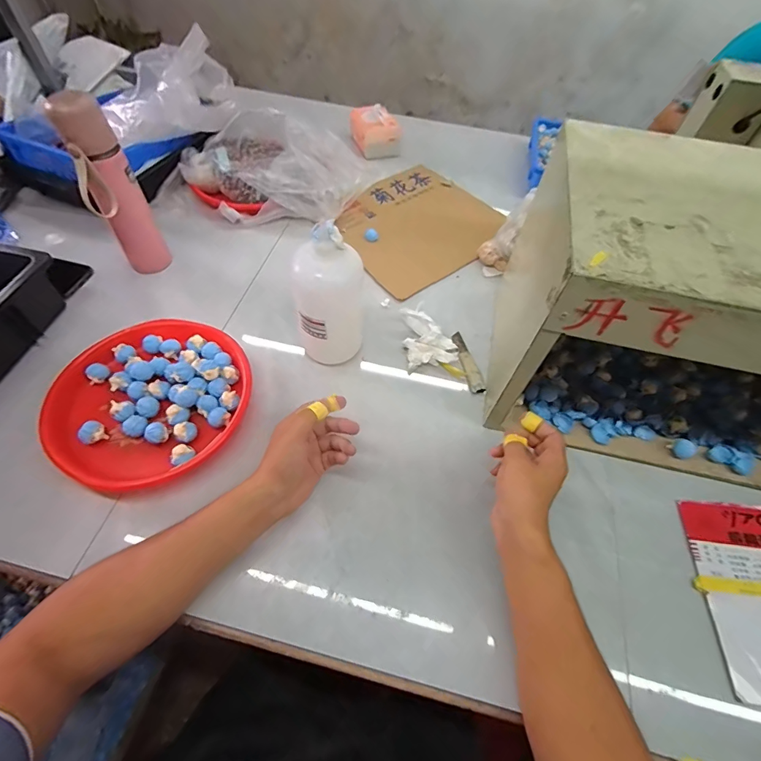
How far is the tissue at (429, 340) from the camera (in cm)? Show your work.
Edge pixels: (409, 308), (409, 373)
Actual size parallel to the image plane ≈ 10.2 cm
Apparent size = 373 - 308 = 65 px
Focal length ≈ 400 px
Depth = focal length * actual size / apparent size = 400 * 10.2 / 65 = 62.8 cm
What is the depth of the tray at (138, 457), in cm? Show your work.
Edge pixels: (42, 406), (249, 406)
Actual size parallel to the image plane ≈ 28.1 cm
Apparent size = 249 - 42 = 207 px
Depth = focal length * actual size / apparent size = 400 * 28.1 / 207 = 54.3 cm
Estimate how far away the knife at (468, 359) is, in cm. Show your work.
Edge pixels: (457, 332), (479, 393)
Actual size parallel to the image plane ≈ 10.3 cm
Apparent size = sqrt((479 - 457)^2 + (393 - 332)^2) = 65 px
Depth = focal length * actual size / apparent size = 400 * 10.3 / 65 = 63.4 cm
